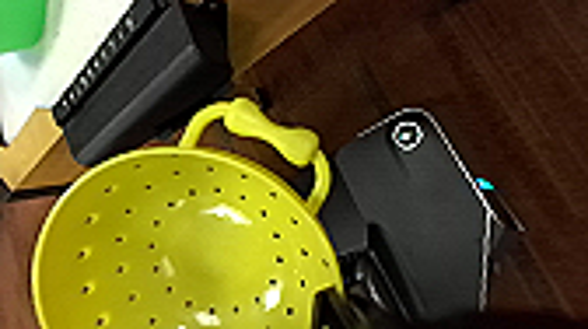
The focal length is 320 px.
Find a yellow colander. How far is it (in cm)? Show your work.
Position in the image: (176, 250)
Edges: (50, 213), (316, 213)
Span in pixels = 316 - 50 = 266 px
Real span ≈ 14.1 cm
Depth = focal length * real span / span in pixels = 320 * 14.1 / 266 = 17.0 cm
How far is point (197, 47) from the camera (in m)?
0.246
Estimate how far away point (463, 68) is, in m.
0.812
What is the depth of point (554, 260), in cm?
75.3
